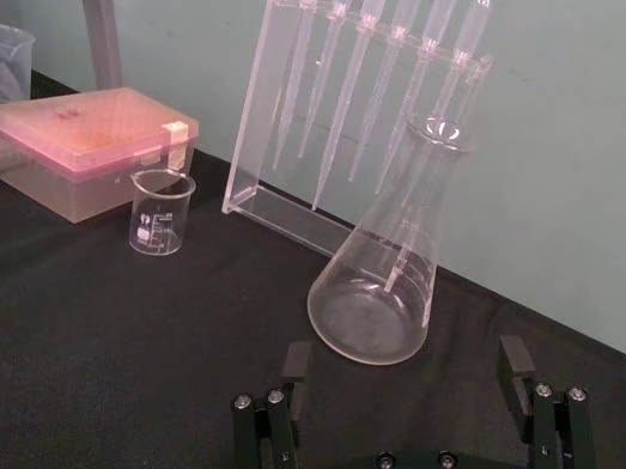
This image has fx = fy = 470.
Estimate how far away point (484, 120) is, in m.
0.631
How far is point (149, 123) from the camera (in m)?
0.372
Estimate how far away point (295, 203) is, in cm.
43.4
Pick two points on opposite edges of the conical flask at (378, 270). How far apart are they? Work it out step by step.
True span ≈ 15.9 cm
Edge pixels: (356, 361), (416, 115)
Apparent span = √((416 - 356)² + (361 - 115)²) = 253 px
